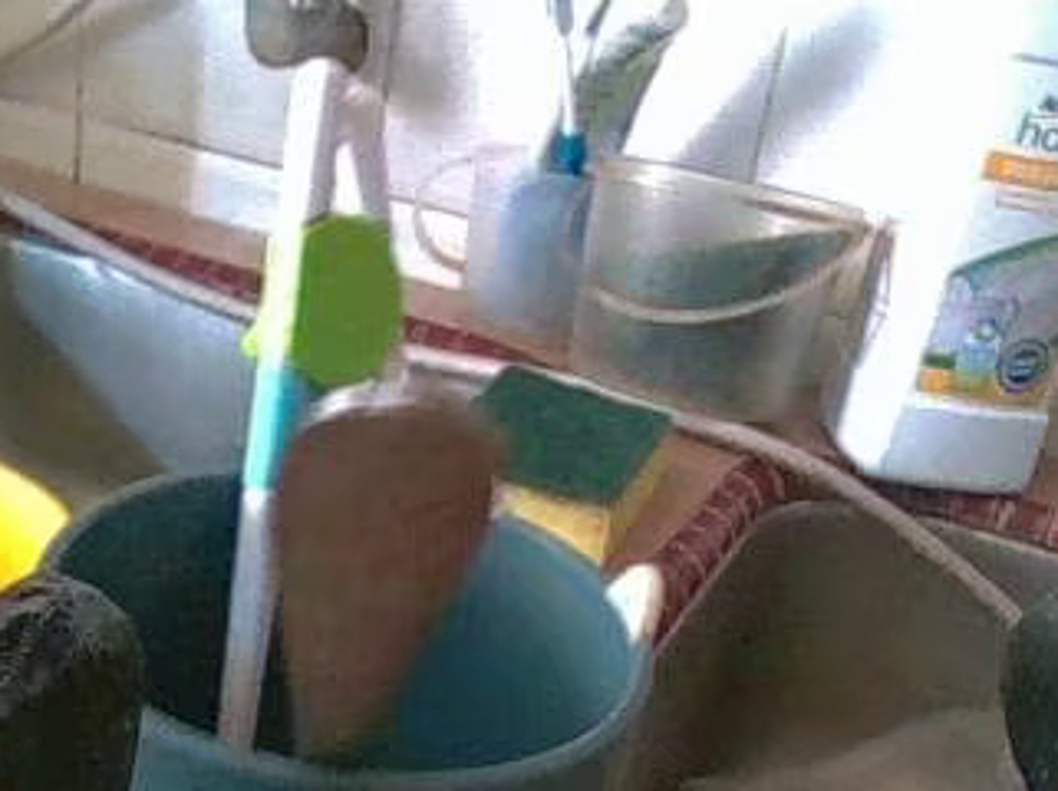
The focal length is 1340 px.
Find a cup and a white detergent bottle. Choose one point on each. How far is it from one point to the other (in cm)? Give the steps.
Cup: at (519, 265), depth: about 58.8 cm
White detergent bottle: at (944, 397), depth: about 49.9 cm
Difference across the image: about 17.2 cm
Depth difference = 58.8 - 49.9 = 8.9 cm
Total distance = sqrt(difference across the image^2 + depth difference^2) = sqrt(17.2^2 + 8.9^2) = 19.4 cm
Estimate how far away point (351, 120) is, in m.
0.195
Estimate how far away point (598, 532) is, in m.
0.398
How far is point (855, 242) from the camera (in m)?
0.509
